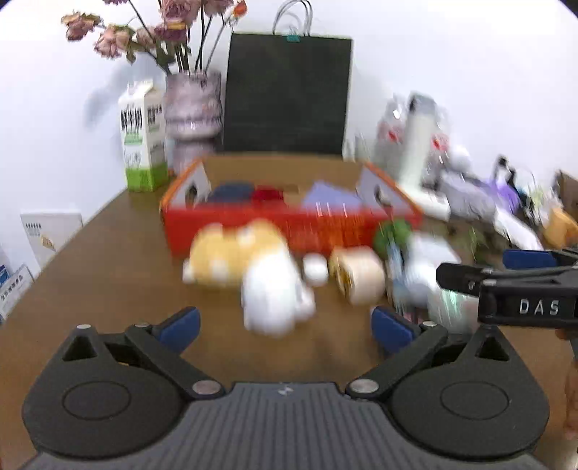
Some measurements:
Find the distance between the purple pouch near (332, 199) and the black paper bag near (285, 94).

Roughly 0.232 metres.

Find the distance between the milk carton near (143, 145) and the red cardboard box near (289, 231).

Roughly 0.363 metres.

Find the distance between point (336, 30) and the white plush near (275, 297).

Roughly 0.607 metres.

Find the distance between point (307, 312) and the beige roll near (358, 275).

Roughly 0.069 metres.

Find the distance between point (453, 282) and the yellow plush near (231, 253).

Roughly 0.194 metres.

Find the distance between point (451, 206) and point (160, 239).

Roughly 0.545 metres.

